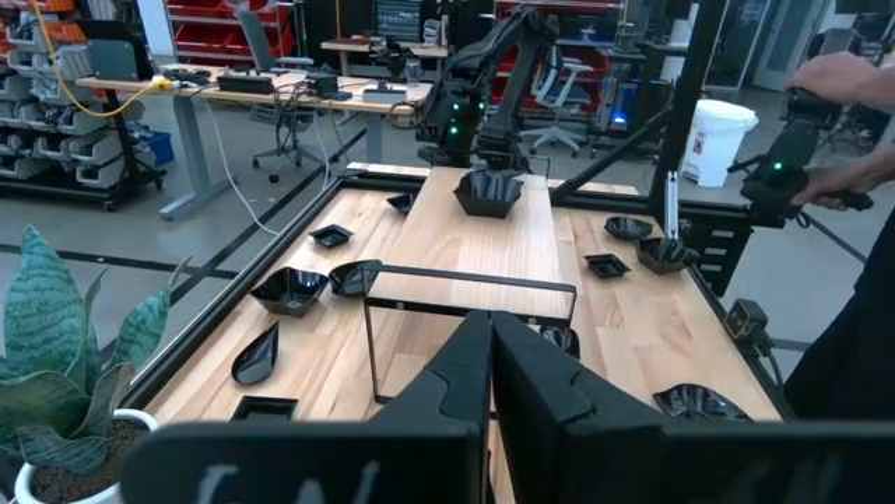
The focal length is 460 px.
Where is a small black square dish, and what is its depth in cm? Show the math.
Location: (290, 289)
Opposite edges: (269, 311), (308, 271)
Size in the image = √((308 - 269)² + (311 - 271)²) = 56 px
Actual size ≈ 8.4 cm
Depth = focal length × actual size / size in the image = 460 × 8.4 / 56 = 69.0 cm
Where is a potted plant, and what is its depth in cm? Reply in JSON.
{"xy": [73, 436], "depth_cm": 33.5}
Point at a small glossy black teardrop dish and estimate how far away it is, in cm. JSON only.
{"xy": [256, 359], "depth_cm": 55.1}
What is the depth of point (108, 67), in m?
2.319
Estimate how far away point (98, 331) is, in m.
1.817
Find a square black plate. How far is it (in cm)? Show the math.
Location: (604, 263)
Opposite edges: (588, 268), (625, 264)
Size in the image = √((625 - 588)² + (268 - 264)²) = 37 px
Actual size ≈ 6.4 cm
Depth = focal length × actual size / size in the image = 460 × 6.4 / 37 = 79.6 cm
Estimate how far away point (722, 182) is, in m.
3.588
